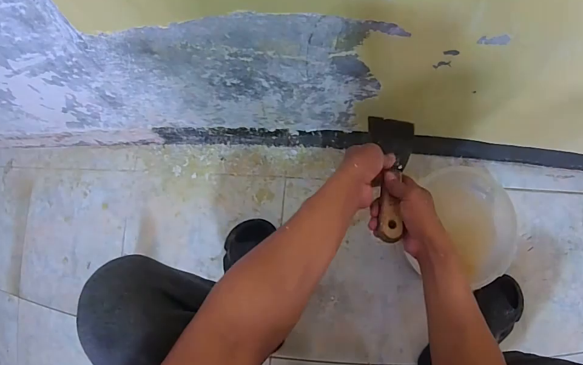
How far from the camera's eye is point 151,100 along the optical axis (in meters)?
0.650

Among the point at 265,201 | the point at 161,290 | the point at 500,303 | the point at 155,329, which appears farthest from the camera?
the point at 265,201

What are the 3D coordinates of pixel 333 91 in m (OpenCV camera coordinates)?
(0.065, -0.145, 0.579)

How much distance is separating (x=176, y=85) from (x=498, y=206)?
1.889 ft

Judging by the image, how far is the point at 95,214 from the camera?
0.867 m

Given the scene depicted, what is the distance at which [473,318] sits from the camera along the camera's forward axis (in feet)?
1.218

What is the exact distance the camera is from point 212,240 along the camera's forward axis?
0.801 meters

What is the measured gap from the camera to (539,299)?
66.0cm

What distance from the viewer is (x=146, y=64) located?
1.739 feet

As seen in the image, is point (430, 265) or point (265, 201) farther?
point (265, 201)

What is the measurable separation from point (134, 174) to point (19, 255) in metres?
0.475

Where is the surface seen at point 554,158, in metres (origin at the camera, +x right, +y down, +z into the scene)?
(0.608, -0.061, 0.704)

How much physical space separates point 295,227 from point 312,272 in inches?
2.00

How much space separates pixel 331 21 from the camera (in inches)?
16.34

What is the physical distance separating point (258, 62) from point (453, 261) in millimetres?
378

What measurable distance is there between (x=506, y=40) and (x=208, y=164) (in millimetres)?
672

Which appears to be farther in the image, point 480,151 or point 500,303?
point 480,151

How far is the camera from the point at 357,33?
432mm

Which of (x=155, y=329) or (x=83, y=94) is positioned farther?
(x=83, y=94)

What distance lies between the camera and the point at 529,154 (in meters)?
0.707

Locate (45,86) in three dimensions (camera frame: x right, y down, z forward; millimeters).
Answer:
(-479, -189, 591)

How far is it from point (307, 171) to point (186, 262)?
1.102ft

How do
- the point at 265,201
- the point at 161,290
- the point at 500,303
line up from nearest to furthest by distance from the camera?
the point at 161,290, the point at 500,303, the point at 265,201
